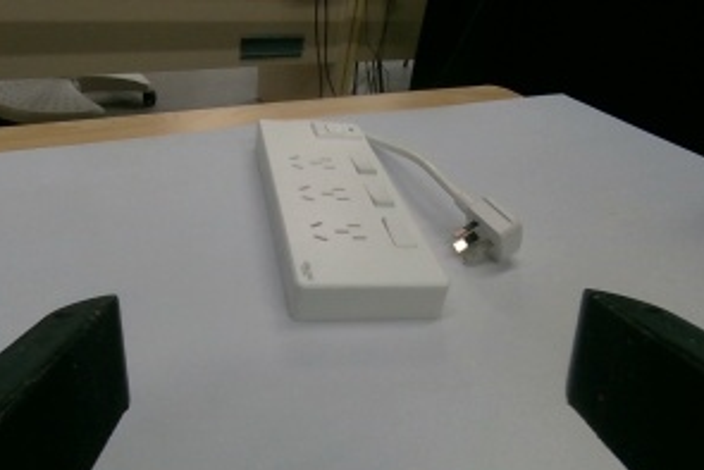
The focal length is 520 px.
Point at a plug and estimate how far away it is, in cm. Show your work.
Location: (488, 239)
Edges: (459, 231), (521, 231)
Apparent span = 521 − 459 = 62 px
Physical span ≈ 3.7 cm
Distance from the camera = focal length × physical span / apparent span = 520 × 3.7 / 62 = 31.0 cm
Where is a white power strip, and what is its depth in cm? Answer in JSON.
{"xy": [359, 263], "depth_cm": 28.1}
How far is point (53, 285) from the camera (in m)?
0.275
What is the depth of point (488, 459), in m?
0.220
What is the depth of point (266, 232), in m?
0.338
